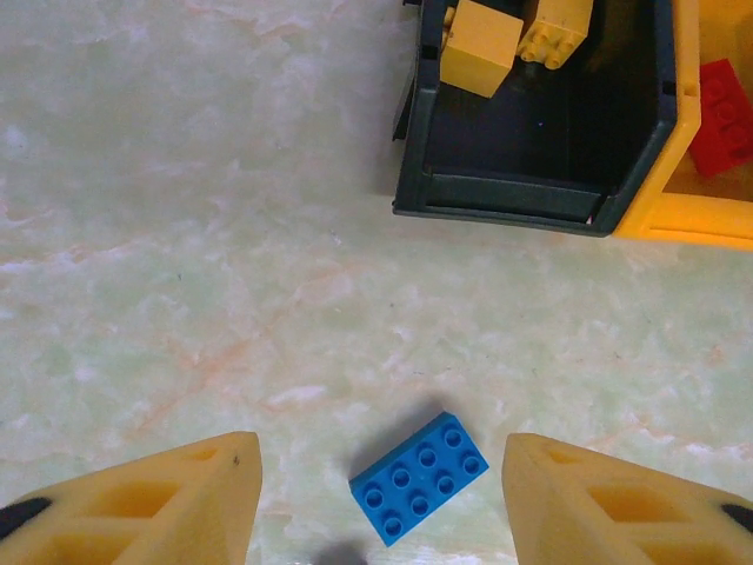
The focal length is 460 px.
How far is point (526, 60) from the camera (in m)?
0.285
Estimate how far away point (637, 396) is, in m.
0.269
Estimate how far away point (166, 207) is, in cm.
25.1
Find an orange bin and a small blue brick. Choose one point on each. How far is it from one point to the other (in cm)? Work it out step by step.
Orange bin: at (678, 205), depth ≈ 24.0 cm
Small blue brick: at (438, 462), depth ≈ 23.0 cm
Difference in the image plane ≈ 18.2 cm
Depth difference = 24.0 − 23.0 = 1.0 cm
Distance = √(difference in the image plane² + depth difference²) = √(18.2² + 1.0²) = 18.2 cm
